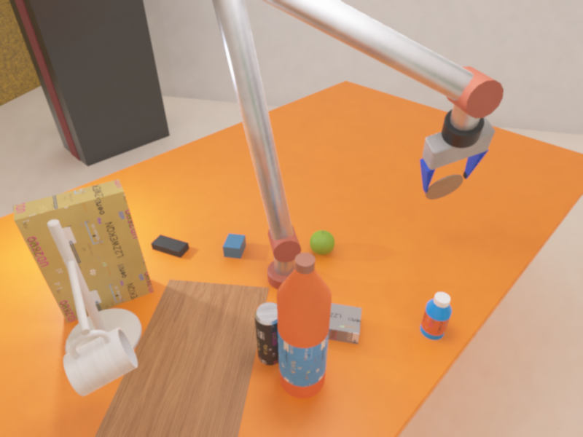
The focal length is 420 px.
front-most of the bottle @ 436,317, the block @ 234,245	the bottle
the spot at 459,360 observed depth	5 feet
the spot at 116,302 depth value	3 feet
estimated depth of the coaster @ 444,186	3 feet
the spot at 297,165 z-depth	5 feet
the spot at 285,356 depth	2 feet
camera depth of the spot at 428,115	6 feet
the spot at 377,120 distance from viewpoint	6 feet
